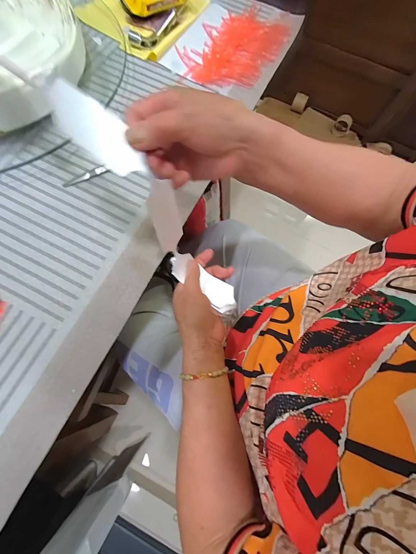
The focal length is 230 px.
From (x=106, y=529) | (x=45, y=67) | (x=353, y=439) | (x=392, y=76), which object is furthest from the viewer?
(x=392, y=76)

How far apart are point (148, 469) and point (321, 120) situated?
1941mm

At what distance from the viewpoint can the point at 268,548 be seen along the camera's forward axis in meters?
0.184

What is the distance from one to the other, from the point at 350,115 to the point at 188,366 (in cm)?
161.4

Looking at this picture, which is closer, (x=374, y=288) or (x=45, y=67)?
(x=374, y=288)

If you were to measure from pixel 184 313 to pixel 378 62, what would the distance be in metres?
1.570

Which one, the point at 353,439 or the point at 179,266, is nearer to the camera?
the point at 353,439

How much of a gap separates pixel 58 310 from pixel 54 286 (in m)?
0.035

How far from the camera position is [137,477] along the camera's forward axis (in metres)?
0.835

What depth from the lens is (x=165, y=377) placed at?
1.386 feet

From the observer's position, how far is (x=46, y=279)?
308 mm

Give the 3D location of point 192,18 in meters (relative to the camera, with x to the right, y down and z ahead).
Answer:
(-0.032, -0.547, 0.479)

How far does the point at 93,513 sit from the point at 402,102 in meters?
1.899

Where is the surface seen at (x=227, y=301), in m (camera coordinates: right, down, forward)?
(0.028, 0.035, 0.320)

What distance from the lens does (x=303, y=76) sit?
122.0 centimetres

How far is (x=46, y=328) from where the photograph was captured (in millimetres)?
290

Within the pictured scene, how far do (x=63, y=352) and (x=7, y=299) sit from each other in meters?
0.105

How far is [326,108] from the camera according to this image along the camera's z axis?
4.297ft

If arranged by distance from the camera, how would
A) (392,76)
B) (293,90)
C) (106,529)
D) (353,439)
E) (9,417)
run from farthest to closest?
1. (293,90)
2. (392,76)
3. (106,529)
4. (9,417)
5. (353,439)

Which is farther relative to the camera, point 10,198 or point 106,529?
point 106,529

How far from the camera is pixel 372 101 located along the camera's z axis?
1.148 metres

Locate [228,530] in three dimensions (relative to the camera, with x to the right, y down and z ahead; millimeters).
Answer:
(19, 232, 207)

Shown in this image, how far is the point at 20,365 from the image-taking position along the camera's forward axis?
0.911 ft
